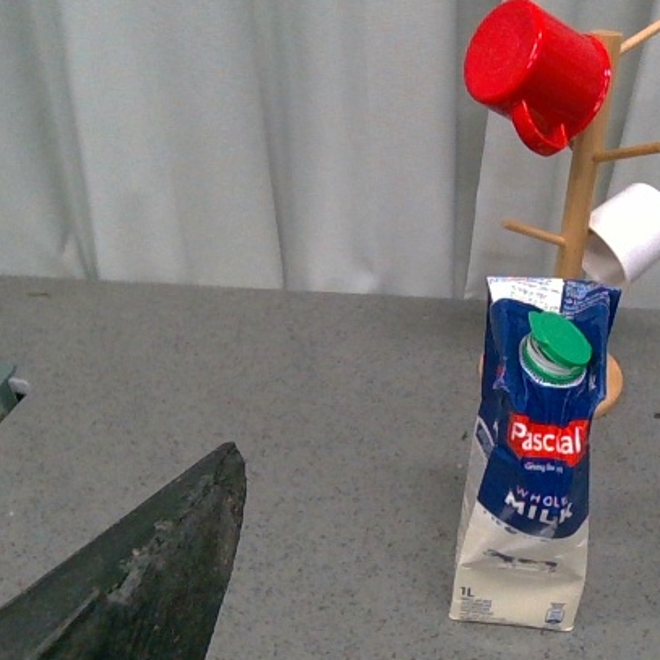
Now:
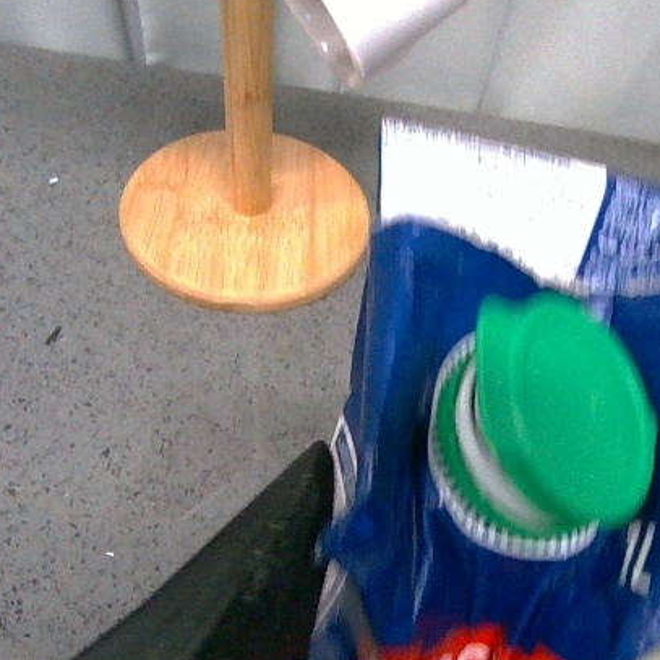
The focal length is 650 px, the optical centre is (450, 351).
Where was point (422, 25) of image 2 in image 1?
[657, 258]
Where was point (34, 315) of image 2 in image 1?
[452, 426]
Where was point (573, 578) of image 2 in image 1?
moved
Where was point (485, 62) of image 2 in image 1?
out of view
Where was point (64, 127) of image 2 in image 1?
[433, 335]
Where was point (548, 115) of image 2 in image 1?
out of view
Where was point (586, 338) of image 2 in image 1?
moved
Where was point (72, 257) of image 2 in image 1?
[460, 398]
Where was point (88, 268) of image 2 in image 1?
[470, 403]
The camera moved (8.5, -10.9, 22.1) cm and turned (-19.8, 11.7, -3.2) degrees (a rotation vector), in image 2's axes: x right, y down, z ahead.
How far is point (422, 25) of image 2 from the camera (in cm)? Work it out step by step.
Same point in image 1: (657, 258)
Lens distortion: small
Corrected for the turn = (657, 258) rotated by (19.8, -11.7, 3.2) degrees = (543, 26)
Shift in x = 543 − 422 = 121 px
Pixels from centre = 543 − 450 = 93 px
Depth = (focal length × move right − pixels from centre × move ahead) ÷ shift = (650 × 8.5 − 93 × 22.1) ÷ 121 = (5525 − 2055.3) ÷ 121 = 3469.7 ÷ 121 = 28.7 cm
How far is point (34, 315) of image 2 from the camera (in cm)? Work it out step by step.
Same point in image 1: (452, 426)
Lens distortion: small
Corrected for the turn = (452, 426) rotated by (19.8, -11.7, 3.2) degrees = (317, 193)
Shift in x = 317 − 34 = 283 px
Pixels from centre = 317 − 450 = -133 px
Depth = (focal length × move right − pixels from centre × move ahead) ÷ shift = (650 × 8.5 − (-133) × 22.1) ÷ 283 = (5525 − (-2939.3)) ÷ 283 = 8464.3 ÷ 283 = 29.9 cm
